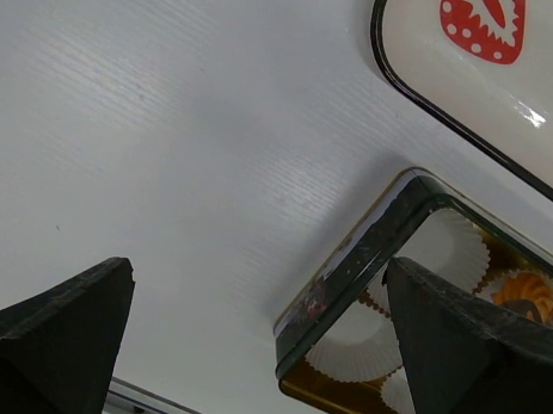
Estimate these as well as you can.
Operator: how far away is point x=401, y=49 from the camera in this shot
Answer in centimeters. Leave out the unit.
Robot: 26.3
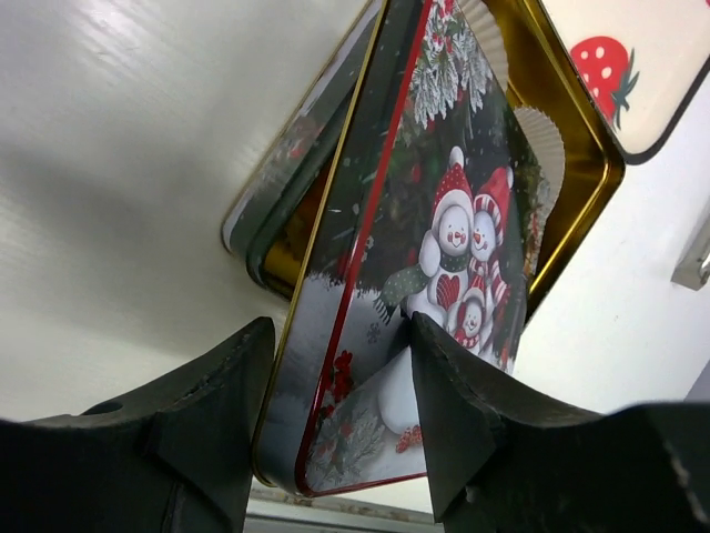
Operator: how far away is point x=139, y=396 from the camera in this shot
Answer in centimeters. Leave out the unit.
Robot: 8.2
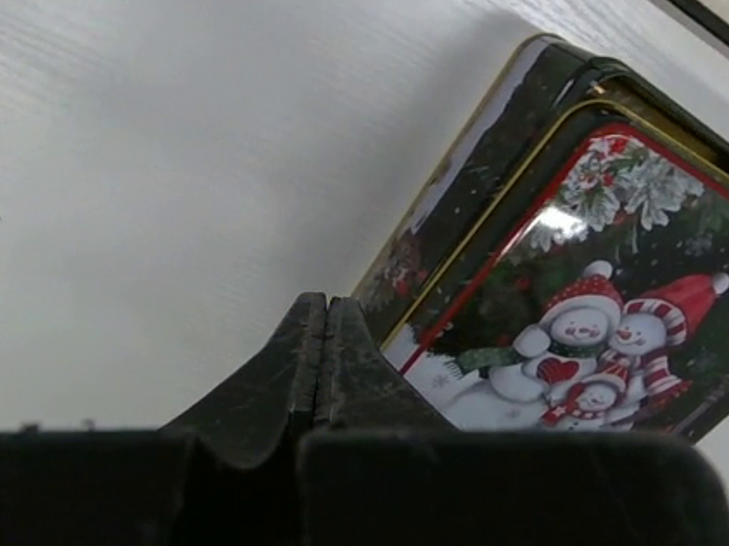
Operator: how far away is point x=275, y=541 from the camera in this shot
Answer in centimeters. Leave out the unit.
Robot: 5.6
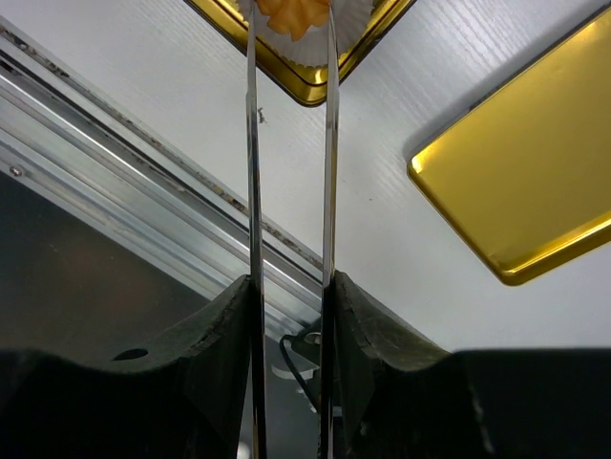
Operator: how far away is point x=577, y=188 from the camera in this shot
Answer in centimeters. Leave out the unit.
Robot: 30.5
